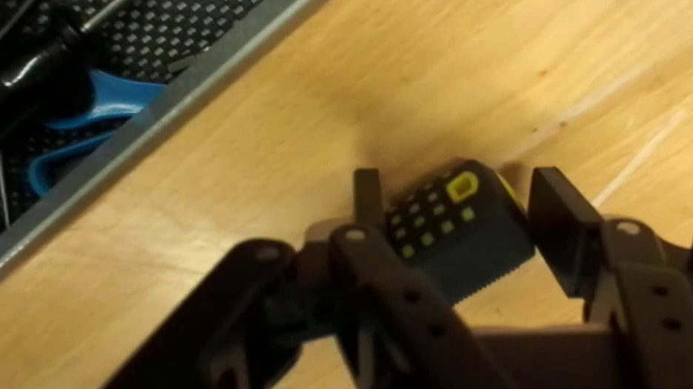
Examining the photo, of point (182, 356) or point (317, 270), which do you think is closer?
point (182, 356)

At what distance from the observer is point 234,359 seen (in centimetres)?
9.8

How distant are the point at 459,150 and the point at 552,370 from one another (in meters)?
0.102

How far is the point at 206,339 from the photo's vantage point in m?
0.092

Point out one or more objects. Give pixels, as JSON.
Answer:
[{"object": "screwdriver", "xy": [456, 246]}]

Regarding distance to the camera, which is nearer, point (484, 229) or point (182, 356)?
point (182, 356)

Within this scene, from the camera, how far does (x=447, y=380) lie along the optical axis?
73 millimetres

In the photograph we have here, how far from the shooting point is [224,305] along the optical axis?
10.0cm

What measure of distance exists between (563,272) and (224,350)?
0.302 ft

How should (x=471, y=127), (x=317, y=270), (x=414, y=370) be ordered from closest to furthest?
(x=414, y=370) → (x=317, y=270) → (x=471, y=127)

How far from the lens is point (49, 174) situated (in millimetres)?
322

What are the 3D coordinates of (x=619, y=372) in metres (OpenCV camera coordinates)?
(0.043, 0.028, 0.083)

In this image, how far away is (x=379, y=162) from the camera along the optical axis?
17.9 cm

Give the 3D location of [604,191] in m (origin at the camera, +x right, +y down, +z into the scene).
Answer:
(0.091, -0.001, 0.186)

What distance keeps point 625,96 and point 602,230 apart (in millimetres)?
70

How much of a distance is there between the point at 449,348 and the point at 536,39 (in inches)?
4.40

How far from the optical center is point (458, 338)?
0.082 metres

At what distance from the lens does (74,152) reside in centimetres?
31.9
